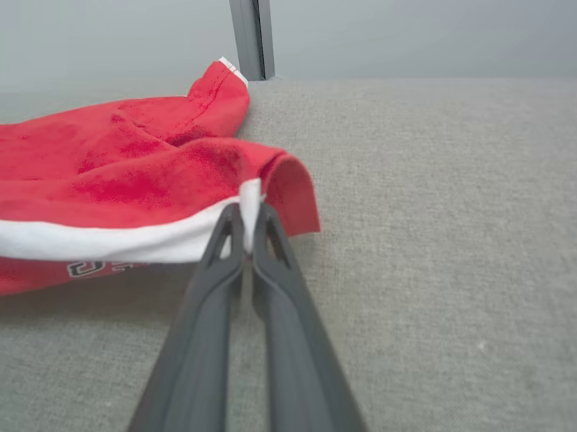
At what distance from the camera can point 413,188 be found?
8.03 inches

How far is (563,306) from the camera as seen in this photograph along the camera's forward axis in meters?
0.151

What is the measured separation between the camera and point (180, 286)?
164mm

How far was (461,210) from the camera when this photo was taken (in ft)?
0.624

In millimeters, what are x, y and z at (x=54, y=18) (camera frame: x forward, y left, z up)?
(582, 430, 364)

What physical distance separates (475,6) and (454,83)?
29.3 cm

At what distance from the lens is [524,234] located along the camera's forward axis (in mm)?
178

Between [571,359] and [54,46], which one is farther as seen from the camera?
[54,46]

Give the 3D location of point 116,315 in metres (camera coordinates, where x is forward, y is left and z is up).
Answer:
(0.154, 0.077, -0.045)

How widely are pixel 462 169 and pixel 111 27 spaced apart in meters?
0.640

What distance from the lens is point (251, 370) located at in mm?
136

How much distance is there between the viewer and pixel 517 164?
0.711ft

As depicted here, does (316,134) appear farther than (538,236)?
Yes

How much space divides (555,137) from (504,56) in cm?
39.6

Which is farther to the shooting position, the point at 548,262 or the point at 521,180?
the point at 521,180

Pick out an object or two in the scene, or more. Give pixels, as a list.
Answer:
- white hem (250, 207)
- garment (42, 185)

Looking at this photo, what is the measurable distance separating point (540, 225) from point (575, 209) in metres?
0.025

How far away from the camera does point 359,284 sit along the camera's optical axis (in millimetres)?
161
